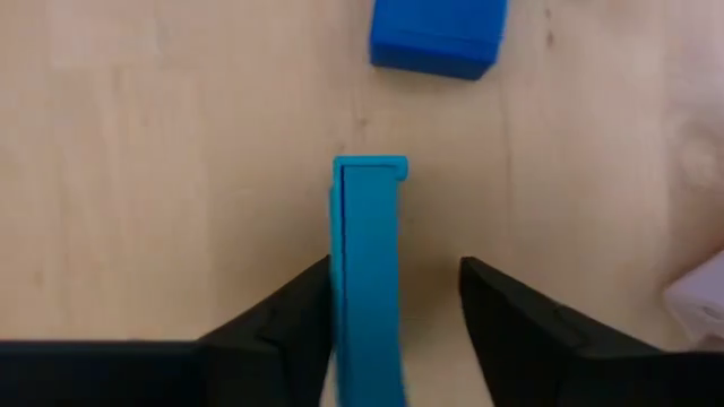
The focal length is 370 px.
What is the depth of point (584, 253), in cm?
11.3
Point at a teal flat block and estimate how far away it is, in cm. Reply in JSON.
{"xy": [368, 282], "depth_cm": 8.2}
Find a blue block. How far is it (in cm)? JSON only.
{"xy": [439, 33], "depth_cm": 9.4}
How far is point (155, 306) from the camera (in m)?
0.114
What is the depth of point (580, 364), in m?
0.055
